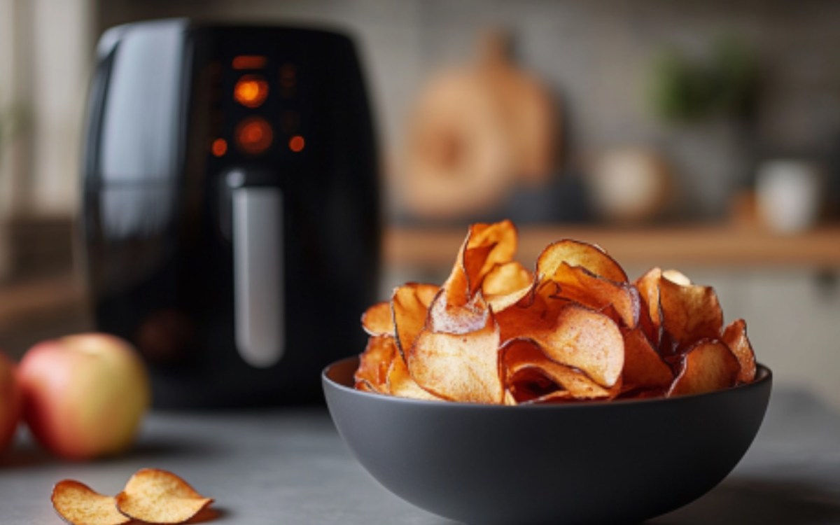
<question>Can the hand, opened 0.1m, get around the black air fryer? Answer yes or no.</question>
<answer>no</answer>
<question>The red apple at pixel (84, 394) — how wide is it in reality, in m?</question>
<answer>about 0.082m</answer>
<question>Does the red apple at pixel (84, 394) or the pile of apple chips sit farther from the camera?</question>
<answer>the red apple</answer>
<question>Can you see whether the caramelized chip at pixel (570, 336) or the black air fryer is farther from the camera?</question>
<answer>the black air fryer</answer>
